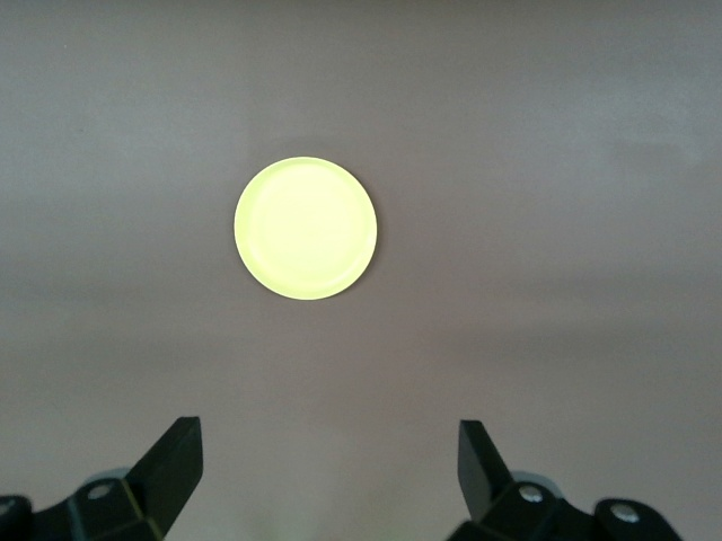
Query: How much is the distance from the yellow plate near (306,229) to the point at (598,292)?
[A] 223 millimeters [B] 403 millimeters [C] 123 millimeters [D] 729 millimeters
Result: [B] 403 millimeters
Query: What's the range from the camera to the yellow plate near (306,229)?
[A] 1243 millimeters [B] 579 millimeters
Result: [B] 579 millimeters
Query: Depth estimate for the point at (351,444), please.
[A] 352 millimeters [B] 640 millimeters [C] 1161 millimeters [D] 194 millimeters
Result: [B] 640 millimeters
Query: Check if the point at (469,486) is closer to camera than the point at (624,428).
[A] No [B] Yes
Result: [B] Yes
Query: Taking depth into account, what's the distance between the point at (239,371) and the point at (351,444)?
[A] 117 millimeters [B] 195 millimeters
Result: [B] 195 millimeters
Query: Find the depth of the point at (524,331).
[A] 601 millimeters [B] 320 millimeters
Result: [A] 601 millimeters
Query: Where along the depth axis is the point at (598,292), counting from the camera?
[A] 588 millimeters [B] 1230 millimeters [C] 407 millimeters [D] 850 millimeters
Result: [A] 588 millimeters
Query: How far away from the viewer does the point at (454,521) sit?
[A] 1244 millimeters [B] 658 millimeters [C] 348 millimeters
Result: [B] 658 millimeters
